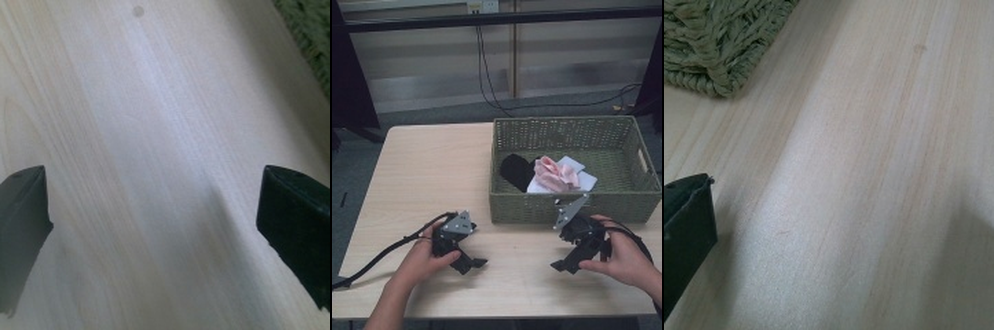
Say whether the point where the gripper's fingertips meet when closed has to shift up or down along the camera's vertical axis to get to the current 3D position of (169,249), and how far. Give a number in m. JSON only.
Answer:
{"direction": "down", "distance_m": 0.031}

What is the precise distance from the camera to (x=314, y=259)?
0.08m

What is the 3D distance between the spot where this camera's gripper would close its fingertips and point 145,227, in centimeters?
3.3

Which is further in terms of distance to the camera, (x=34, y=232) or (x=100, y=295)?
(x=100, y=295)

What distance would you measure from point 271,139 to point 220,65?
1.72 inches

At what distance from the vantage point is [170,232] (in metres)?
0.14

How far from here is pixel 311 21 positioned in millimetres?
139

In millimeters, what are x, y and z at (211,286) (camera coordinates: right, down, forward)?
(19, 53, 133)

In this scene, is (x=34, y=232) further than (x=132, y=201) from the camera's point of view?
No

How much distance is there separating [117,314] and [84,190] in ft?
0.19

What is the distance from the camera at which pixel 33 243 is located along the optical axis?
0.08m

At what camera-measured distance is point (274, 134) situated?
146 millimetres

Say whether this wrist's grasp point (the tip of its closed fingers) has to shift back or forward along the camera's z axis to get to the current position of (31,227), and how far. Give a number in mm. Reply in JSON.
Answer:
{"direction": "back", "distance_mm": 33}

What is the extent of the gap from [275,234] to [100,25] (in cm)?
13.1

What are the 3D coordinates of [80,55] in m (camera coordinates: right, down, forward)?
(-0.044, -0.057, 0.151)

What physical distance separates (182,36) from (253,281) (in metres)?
0.12

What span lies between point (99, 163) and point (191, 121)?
4.8 cm

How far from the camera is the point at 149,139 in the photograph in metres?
0.14

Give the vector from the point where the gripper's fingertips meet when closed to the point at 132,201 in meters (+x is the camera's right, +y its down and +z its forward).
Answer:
(-0.009, 0.011, 0.026)

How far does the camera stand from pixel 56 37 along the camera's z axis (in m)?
0.15

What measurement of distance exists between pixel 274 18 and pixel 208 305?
141mm

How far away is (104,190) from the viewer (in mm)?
139

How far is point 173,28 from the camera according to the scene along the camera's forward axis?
15.5 cm

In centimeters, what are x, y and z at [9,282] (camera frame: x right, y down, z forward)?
(-3.6, 2.7, 6.4)
